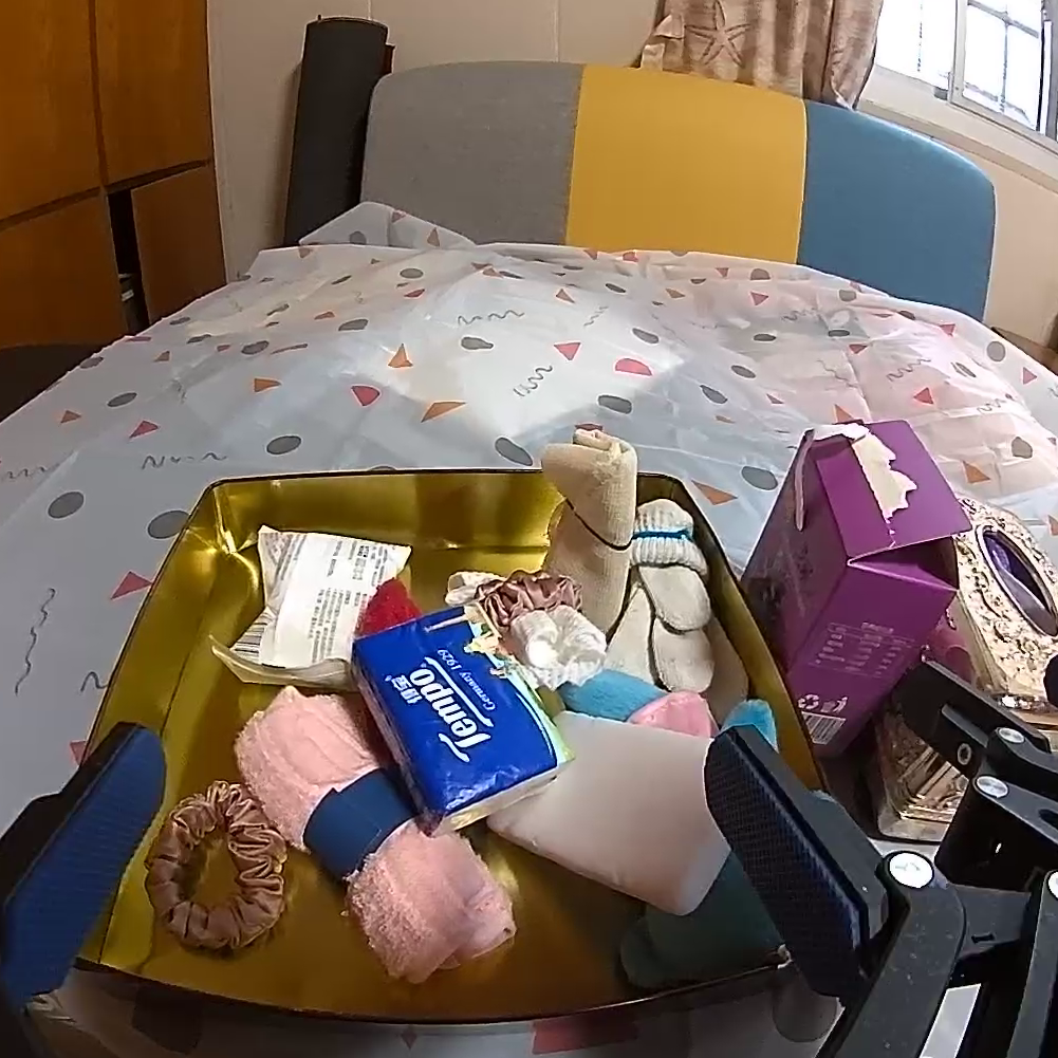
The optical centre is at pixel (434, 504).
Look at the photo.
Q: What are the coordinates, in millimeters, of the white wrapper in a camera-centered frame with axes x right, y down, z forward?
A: (-53, 26, 307)
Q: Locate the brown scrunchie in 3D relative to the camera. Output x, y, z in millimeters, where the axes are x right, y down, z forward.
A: (-90, 134, 231)
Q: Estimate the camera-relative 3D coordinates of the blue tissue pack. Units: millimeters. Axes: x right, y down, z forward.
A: (6, 60, 213)
